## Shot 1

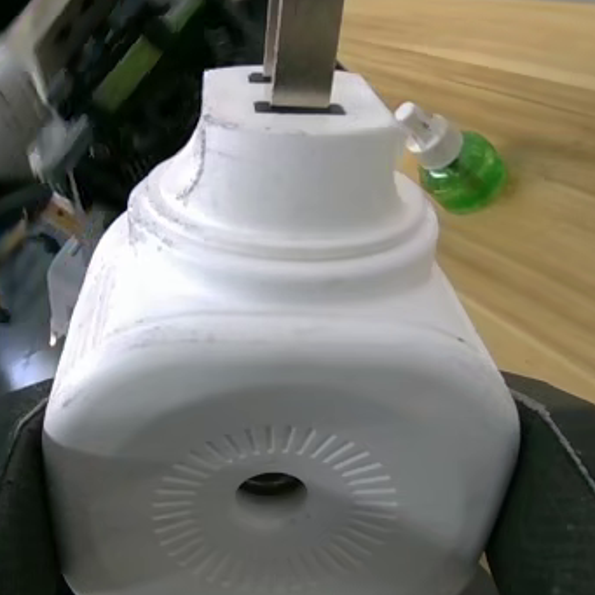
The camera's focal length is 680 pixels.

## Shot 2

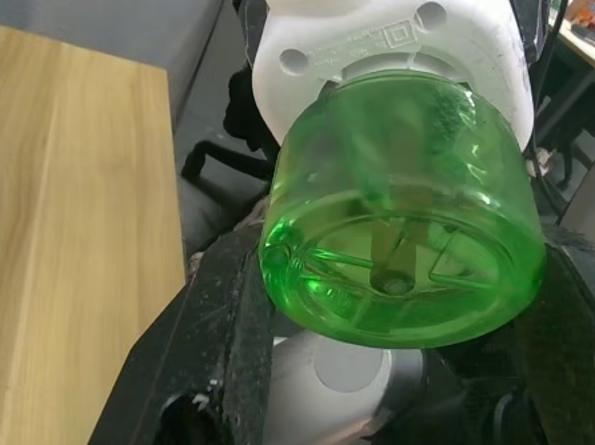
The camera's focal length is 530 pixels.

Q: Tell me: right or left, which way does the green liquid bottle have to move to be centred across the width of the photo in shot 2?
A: left
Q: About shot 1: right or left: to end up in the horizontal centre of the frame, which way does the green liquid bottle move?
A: left
